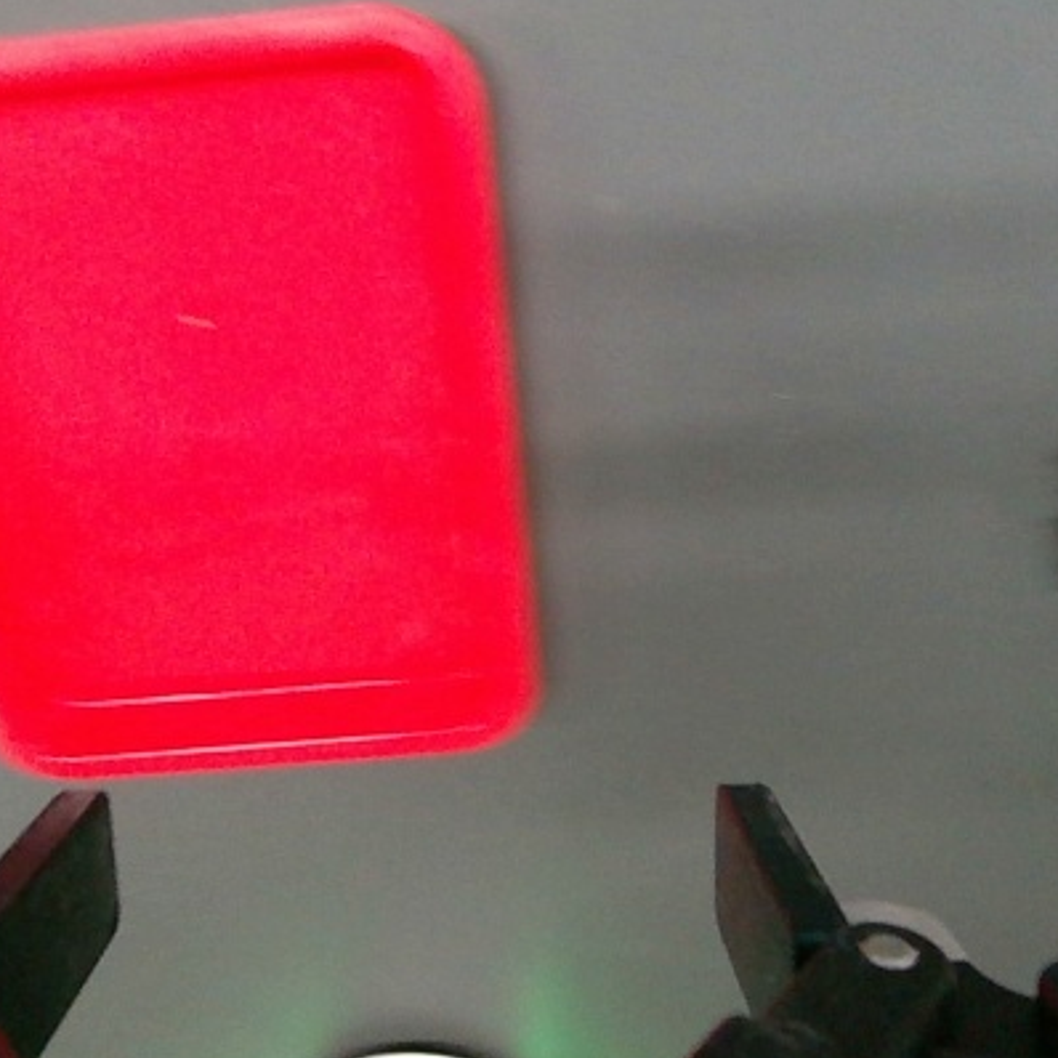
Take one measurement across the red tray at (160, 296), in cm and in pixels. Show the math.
Actual span ≈ 33.6 cm
Edge pixels: (116, 31), (190, 769)
Span in pixels = √((190 − 116)² + (769 − 31)²) = 742 px
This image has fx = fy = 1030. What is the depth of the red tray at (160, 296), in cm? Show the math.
Depth = focal length × actual span / span in pixels = 1030 × 33.6 / 742 = 46.6 cm
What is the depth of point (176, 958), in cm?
59.3
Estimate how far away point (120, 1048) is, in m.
0.625
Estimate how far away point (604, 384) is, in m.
0.451
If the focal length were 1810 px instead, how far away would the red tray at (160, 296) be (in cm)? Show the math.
Depth = focal length × actual span / span in pixels = 1810 × 33.6 / 742 = 82.0 cm
